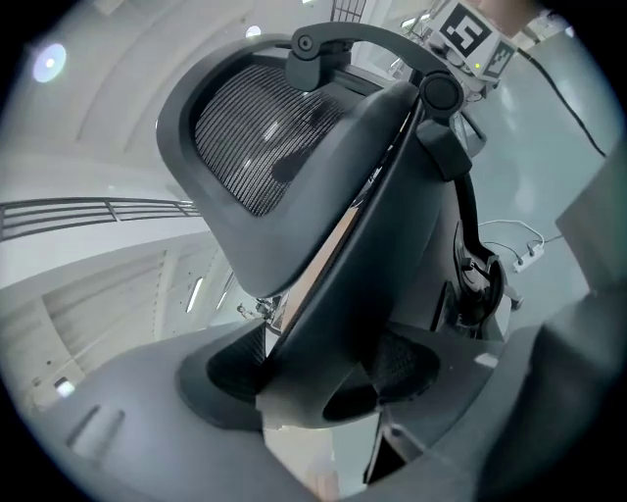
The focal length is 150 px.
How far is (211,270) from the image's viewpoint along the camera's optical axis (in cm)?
354.3

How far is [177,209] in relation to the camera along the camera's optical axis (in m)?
2.189

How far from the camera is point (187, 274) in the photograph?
8.059 feet

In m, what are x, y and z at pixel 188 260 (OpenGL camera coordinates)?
(-2.333, -0.243, -2.291)

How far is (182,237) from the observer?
5.086ft

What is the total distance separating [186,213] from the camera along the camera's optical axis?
2.322 metres

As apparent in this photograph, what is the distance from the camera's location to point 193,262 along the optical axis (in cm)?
249.8

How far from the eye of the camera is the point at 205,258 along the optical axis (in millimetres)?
2931

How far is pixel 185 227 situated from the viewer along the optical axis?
1694 millimetres

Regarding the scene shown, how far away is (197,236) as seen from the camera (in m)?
1.883
